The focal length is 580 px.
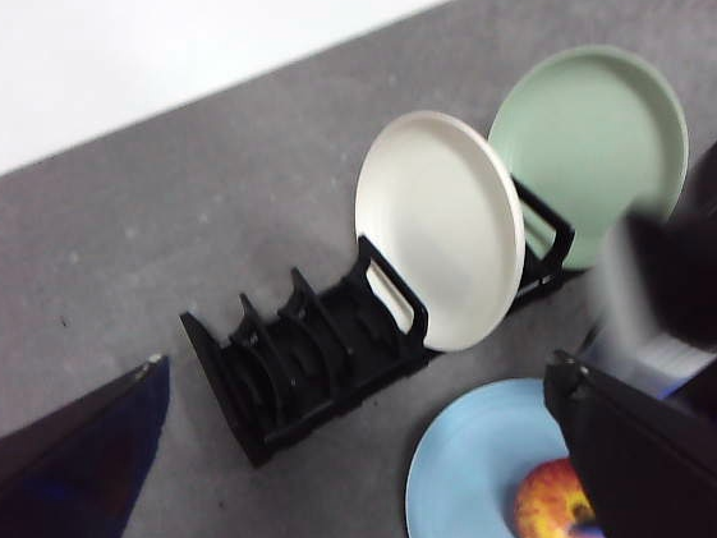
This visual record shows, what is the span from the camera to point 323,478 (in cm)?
47.6

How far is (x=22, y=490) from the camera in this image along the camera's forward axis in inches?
3.30

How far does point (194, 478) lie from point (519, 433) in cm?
26.9

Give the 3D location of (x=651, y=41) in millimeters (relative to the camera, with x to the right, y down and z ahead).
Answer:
(403, -314, 795)

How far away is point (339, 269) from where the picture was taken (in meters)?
0.608

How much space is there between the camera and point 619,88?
0.504 m

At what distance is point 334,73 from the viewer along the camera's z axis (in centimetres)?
83.3

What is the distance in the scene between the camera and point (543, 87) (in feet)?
1.768

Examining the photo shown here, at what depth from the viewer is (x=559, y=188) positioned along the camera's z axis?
551 mm

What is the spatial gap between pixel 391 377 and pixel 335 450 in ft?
0.257

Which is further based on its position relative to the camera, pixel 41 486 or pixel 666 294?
pixel 666 294

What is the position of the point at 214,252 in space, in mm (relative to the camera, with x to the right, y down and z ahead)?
(-158, -18, 635)

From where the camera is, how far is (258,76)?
0.843 metres

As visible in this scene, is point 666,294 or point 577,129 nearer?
point 666,294

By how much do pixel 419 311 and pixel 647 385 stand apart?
25.2 centimetres

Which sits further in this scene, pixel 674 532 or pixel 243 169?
pixel 243 169
